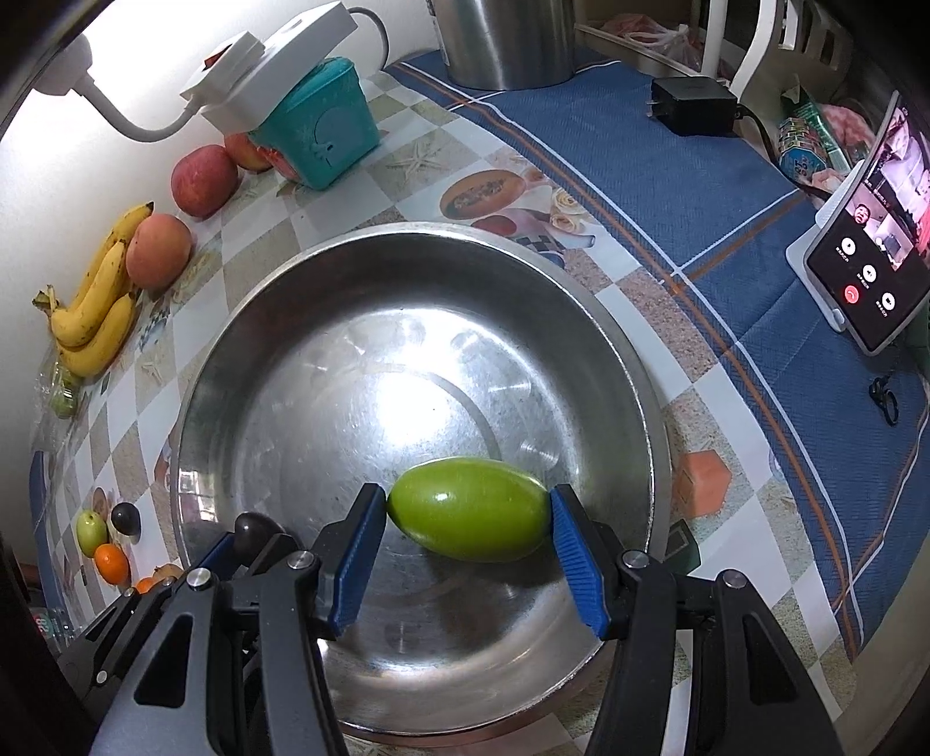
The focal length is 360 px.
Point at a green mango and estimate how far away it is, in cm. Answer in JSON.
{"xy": [463, 507], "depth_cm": 10.7}
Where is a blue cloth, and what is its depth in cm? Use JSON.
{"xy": [673, 198], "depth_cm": 16.7}
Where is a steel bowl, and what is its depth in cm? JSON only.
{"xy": [395, 348], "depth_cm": 17.3}
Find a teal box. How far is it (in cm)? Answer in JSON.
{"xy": [321, 129], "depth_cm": 17.7}
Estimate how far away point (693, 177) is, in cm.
16.9
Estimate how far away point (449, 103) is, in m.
0.228
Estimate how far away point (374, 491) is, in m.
0.109
